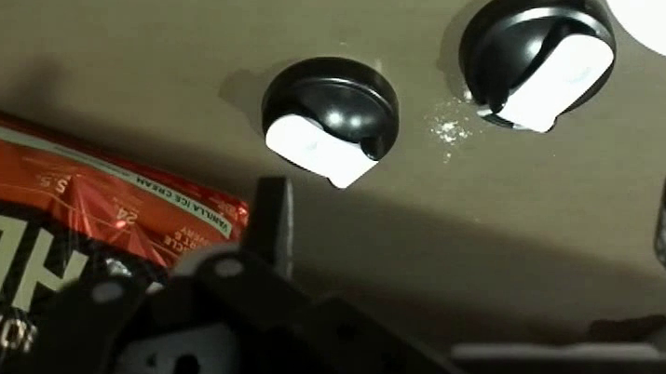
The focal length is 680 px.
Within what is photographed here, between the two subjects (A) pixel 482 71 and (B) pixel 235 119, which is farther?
(B) pixel 235 119

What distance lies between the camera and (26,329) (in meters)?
0.404

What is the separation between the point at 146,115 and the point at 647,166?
1.224 feet

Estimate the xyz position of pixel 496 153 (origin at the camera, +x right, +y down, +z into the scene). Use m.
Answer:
(0.122, -0.025, 0.506)

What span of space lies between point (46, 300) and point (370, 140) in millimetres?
223

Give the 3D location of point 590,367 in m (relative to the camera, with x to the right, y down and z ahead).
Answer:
(0.036, 0.025, 0.096)

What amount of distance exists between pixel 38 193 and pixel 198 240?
11.3cm

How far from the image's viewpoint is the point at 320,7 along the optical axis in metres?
0.418

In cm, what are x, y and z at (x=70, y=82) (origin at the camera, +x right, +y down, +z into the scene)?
(-18.1, -7.3, 47.3)

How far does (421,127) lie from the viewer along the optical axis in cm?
49.0

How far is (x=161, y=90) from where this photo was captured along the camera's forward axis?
0.474m

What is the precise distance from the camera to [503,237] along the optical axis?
579mm

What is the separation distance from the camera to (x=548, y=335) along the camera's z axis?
0.694 m

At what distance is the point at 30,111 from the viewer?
0.495 m

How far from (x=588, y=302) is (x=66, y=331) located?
620 millimetres

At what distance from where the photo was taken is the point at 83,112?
0.493m

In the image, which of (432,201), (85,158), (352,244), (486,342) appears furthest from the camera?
(486,342)

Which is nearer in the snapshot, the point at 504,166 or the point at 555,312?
the point at 504,166

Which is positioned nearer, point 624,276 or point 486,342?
point 624,276

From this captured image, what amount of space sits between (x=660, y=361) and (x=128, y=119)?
45.1 cm

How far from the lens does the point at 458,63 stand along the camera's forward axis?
0.445 metres

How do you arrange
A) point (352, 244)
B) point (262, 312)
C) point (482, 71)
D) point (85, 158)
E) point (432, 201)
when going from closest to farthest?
point (262, 312) → point (482, 71) → point (85, 158) → point (432, 201) → point (352, 244)

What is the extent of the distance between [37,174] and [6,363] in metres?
0.121
